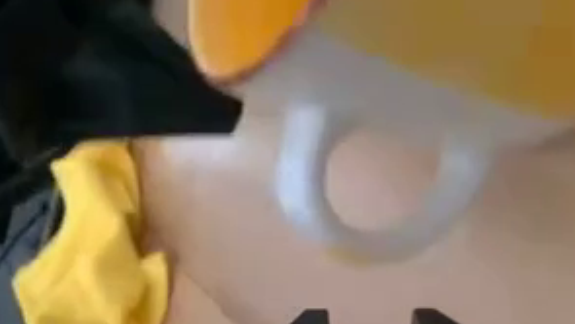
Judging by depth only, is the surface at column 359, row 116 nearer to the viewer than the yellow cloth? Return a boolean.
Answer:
true
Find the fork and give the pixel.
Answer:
no fork visible
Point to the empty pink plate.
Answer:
can't see any empty pink plate
